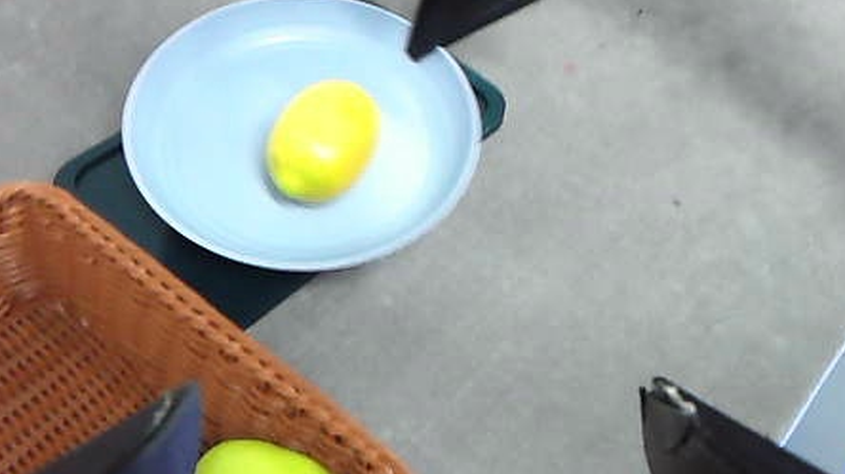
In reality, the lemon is 0.061 meters wide.
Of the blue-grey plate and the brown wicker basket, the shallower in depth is the brown wicker basket.
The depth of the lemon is 0.516 meters.
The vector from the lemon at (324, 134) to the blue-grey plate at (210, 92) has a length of 0.119 meters.
